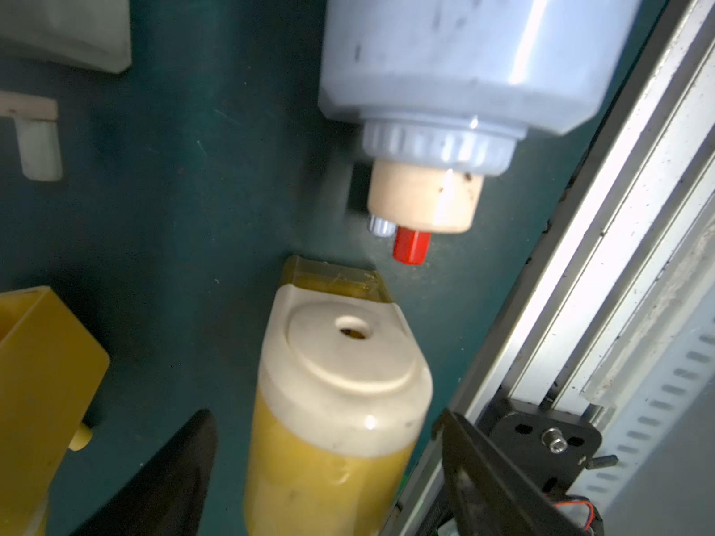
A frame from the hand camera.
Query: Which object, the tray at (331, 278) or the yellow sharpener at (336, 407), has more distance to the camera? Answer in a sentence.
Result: Between the tray at (331, 278) and the yellow sharpener at (336, 407), the object deeper in the scene is the tray.
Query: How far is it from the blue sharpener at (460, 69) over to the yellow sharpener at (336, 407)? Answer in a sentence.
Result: Measured point to point, the blue sharpener at (460, 69) and the yellow sharpener at (336, 407) are 62 mm apart.
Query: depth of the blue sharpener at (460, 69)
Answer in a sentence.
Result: From the viewpoint of this photo, the blue sharpener at (460, 69) is 45 mm away.
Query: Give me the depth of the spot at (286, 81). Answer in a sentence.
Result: Along the camera's viewing axis, the spot at (286, 81) is 114 mm out.
